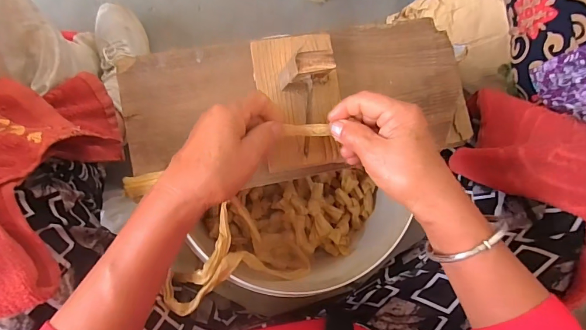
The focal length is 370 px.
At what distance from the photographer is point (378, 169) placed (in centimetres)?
31.0

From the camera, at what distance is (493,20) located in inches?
25.92

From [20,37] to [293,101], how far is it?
1.118 feet

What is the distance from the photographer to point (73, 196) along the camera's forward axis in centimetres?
36.8

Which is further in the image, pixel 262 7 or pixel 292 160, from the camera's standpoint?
pixel 262 7

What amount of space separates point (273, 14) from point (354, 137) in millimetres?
536

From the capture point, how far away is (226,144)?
285 millimetres

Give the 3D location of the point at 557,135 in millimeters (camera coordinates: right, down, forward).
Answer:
(276, -31, 390)

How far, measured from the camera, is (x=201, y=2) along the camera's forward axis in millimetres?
752

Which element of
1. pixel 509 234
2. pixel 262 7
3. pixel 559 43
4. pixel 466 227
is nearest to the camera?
pixel 466 227

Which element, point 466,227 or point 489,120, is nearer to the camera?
point 466,227

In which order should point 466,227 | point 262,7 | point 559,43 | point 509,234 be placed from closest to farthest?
point 466,227
point 509,234
point 559,43
point 262,7

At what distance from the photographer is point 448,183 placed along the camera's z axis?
299 millimetres

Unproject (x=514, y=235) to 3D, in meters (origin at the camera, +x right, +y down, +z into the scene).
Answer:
(0.228, 0.073, 0.384)

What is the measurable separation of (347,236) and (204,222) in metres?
0.208

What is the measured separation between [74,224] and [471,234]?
0.357 metres

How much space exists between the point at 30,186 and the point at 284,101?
0.252 meters

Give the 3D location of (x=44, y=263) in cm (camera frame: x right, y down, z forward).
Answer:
(-21.1, 8.3, 31.1)

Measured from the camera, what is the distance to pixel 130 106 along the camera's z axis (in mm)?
395

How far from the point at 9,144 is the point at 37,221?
7.1 centimetres

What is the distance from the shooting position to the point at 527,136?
1.371 feet

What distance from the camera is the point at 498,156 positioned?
1.314ft

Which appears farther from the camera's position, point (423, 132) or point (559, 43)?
point (559, 43)
